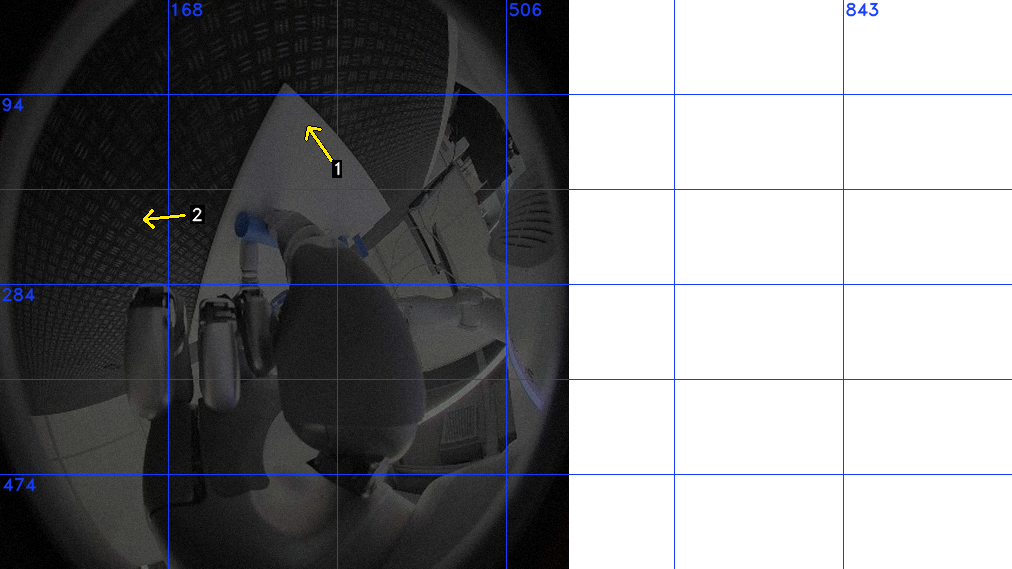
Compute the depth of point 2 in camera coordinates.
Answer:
0.064m
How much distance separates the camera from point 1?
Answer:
0.070m
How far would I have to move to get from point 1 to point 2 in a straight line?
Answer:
0.098m
